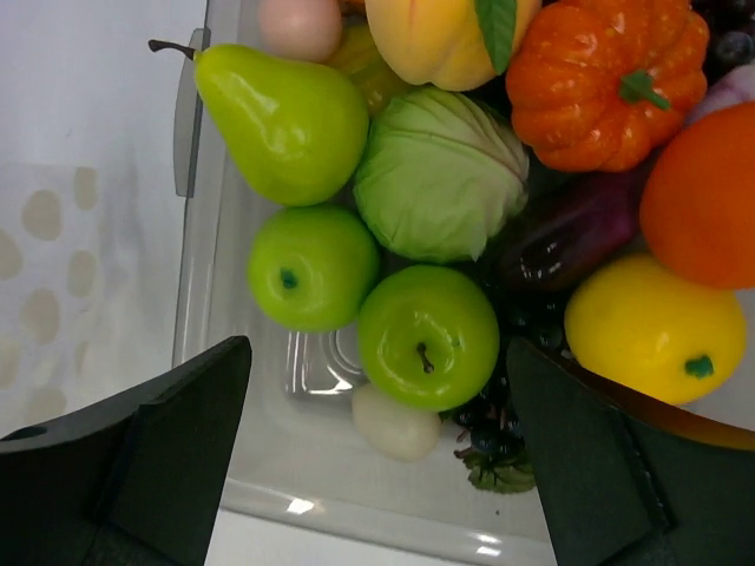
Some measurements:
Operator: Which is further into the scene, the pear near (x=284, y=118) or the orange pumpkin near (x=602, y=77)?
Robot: The pear, I'd say.
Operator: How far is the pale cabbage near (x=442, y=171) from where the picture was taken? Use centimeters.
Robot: It's roughly 22.6 cm from the lens.
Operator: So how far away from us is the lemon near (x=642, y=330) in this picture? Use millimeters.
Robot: I'd say 213 mm.
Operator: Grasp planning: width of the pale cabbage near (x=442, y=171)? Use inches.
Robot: It measures about 3.5 in.
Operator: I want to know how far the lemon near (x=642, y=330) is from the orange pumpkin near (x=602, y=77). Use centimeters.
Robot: I'd say 11.3 cm.
